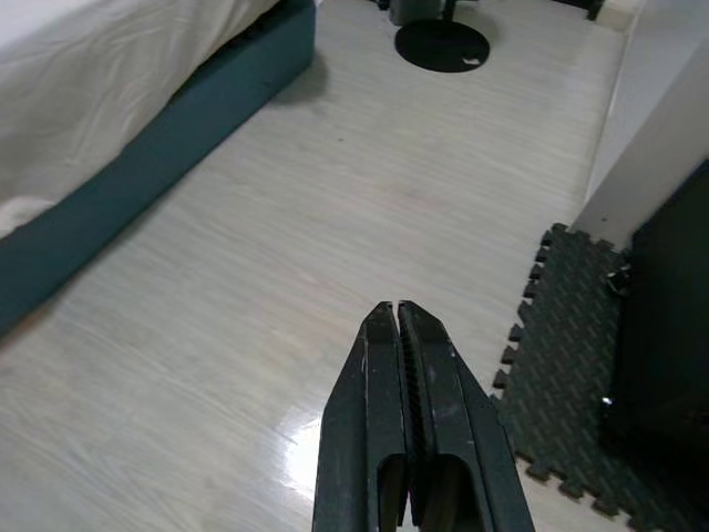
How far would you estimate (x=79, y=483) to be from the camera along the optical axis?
703 mm

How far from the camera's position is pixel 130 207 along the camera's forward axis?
3.213 ft

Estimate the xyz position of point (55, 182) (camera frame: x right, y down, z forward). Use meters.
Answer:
(-0.508, -0.135, 0.768)

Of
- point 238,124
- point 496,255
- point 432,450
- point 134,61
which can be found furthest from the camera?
point 238,124

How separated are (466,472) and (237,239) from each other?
3.210 ft

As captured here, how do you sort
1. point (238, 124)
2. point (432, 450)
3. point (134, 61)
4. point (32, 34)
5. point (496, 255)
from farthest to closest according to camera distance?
1. point (238, 124)
2. point (496, 255)
3. point (134, 61)
4. point (32, 34)
5. point (432, 450)

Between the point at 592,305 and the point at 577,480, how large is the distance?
0.365 m

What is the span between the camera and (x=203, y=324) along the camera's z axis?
0.879m

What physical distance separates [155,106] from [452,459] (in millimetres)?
975

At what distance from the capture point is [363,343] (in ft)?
0.298

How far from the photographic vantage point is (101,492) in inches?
27.43

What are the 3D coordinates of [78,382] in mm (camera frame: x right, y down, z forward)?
(-492, 216, 804)

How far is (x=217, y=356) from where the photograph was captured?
843 mm

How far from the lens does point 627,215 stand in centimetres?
90.6

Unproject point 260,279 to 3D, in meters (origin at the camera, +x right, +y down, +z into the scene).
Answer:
(-0.195, 0.038, 0.944)

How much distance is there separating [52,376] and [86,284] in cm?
19.1

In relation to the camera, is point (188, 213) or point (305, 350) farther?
point (188, 213)

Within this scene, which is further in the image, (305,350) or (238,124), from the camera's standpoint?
(238,124)

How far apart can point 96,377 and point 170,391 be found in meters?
0.138

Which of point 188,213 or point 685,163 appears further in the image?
point 188,213

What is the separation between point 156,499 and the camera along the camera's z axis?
2.280ft

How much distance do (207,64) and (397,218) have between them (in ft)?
1.810

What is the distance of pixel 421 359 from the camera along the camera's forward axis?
0.082 metres
